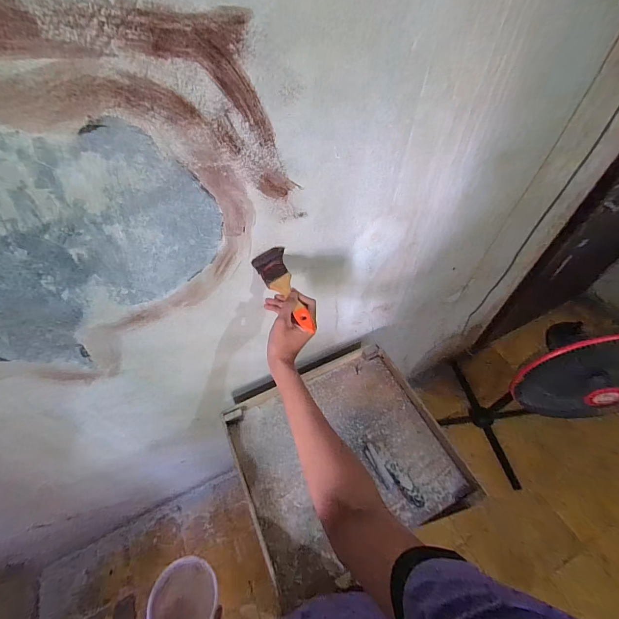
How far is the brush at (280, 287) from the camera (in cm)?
59.1
